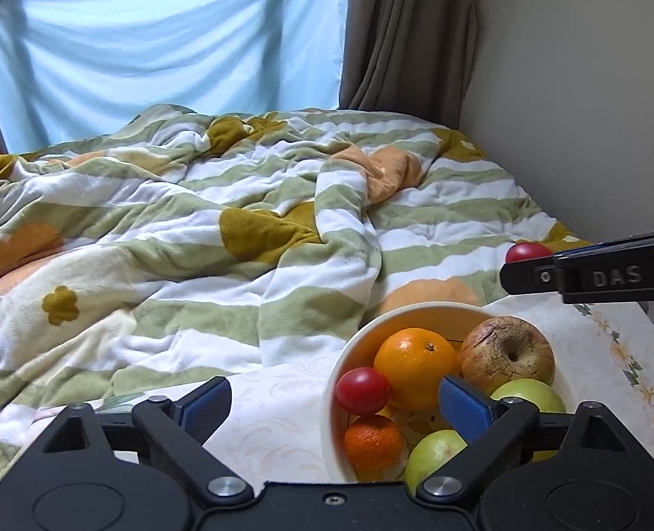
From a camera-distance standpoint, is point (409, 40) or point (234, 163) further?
point (409, 40)

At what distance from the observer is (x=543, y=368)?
20.3cm

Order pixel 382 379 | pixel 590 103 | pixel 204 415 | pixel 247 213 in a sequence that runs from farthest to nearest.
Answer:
pixel 590 103 > pixel 247 213 > pixel 382 379 > pixel 204 415

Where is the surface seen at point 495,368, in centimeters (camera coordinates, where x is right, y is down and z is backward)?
(10.6, 6.3, -20.6)

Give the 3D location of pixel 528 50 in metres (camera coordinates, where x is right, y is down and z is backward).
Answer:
(0.599, -0.673, -0.846)

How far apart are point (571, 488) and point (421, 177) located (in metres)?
0.856

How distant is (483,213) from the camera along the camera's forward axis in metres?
0.759

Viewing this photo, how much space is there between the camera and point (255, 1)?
1001mm

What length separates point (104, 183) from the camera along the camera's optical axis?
636 mm

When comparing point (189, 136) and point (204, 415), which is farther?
point (189, 136)

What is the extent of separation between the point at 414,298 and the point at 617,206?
0.673 m

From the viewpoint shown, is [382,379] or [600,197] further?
[600,197]

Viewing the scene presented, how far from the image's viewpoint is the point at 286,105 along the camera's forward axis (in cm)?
131.7

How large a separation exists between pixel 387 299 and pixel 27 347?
574 millimetres

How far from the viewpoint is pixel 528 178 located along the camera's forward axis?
3.281 feet

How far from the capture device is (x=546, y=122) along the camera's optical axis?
2.867 ft

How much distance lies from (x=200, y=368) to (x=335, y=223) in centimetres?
31.2

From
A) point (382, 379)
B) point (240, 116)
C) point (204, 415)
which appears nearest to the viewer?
point (204, 415)

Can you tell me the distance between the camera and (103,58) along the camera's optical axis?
0.928 m

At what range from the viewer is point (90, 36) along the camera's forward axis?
855mm

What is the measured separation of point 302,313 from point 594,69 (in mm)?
950

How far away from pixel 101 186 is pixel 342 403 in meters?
0.679

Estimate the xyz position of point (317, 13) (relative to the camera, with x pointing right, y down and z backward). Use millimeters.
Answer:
(-39, -923, -1105)
